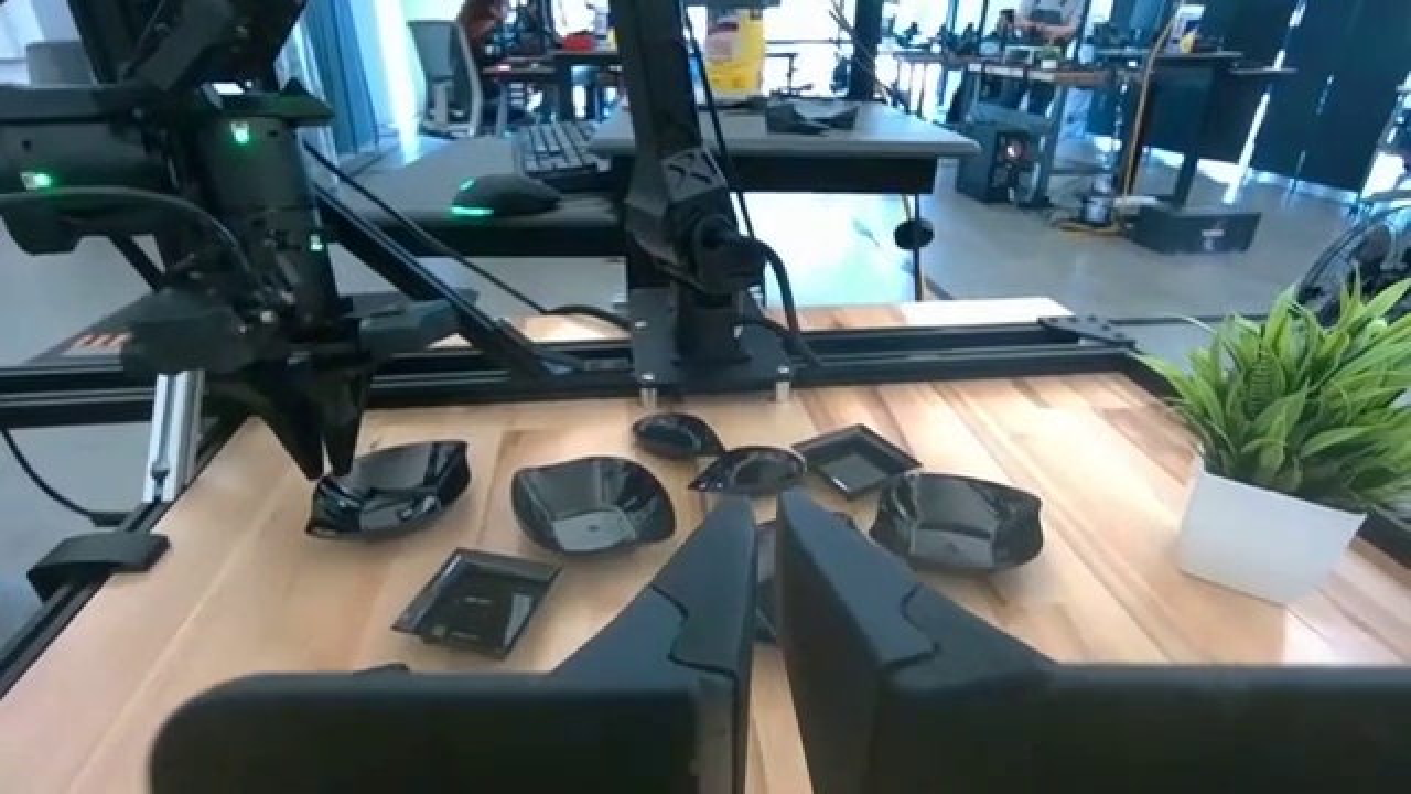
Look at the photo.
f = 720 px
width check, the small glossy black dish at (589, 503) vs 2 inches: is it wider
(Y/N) Y.
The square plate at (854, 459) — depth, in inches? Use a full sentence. Looking through the camera, the square plate at (854, 459) is about 18.9 inches away.
